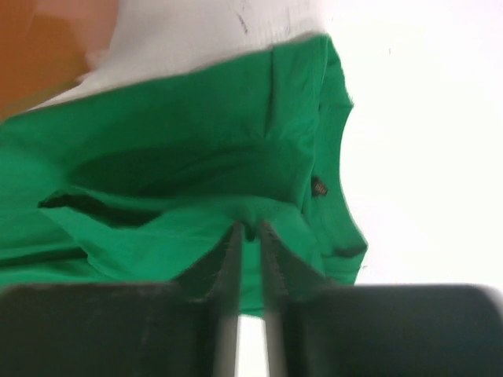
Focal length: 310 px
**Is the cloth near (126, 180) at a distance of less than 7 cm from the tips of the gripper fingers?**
Nope

